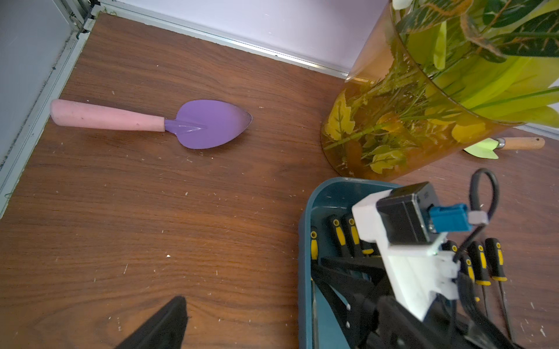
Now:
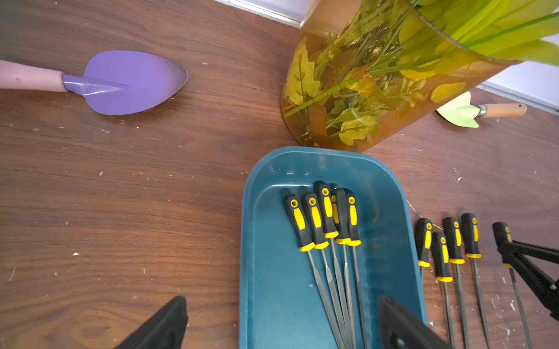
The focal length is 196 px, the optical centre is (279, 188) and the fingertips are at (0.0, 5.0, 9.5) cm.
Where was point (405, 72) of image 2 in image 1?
[430, 120]
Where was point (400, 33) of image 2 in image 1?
[426, 91]
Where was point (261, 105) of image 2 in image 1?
[305, 140]
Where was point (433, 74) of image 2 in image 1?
[454, 122]
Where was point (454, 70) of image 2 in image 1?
[473, 120]
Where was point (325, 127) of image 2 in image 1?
[359, 158]
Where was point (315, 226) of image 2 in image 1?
[354, 243]
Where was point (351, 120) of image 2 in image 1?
[382, 153]
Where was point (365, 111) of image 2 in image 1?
[395, 147]
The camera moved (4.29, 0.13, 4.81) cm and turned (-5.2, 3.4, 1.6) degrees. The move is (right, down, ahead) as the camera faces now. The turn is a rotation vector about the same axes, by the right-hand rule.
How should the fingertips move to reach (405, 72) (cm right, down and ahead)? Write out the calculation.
Match in image 1: (430, 120)
Lens distortion: small, but non-square pixels can throw off triangulation
Estimated depth ≈ 14.0 cm
Right of the camera ≈ 8.9 cm
Down from the camera ≈ -7.8 cm
Offset = (right, down, depth) - fingertips = (8.9, -7.8, 14.0) - (0.0, 5.0, 9.5) = (8.9, -12.8, 4.5) cm
If I closed now, would that point be between the fingertips? no
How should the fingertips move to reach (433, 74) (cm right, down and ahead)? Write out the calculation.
Match in image 1: (454, 122)
Lens distortion: small, but non-square pixels can throw off triangulation
Estimated depth ≈ 13.2 cm
Right of the camera ≈ 10.3 cm
Down from the camera ≈ -7.2 cm
Offset = (right, down, depth) - fingertips = (10.3, -7.2, 13.2) - (0.0, 5.0, 9.5) = (10.3, -12.2, 3.7) cm
If I closed now, would that point be between the fingertips? no
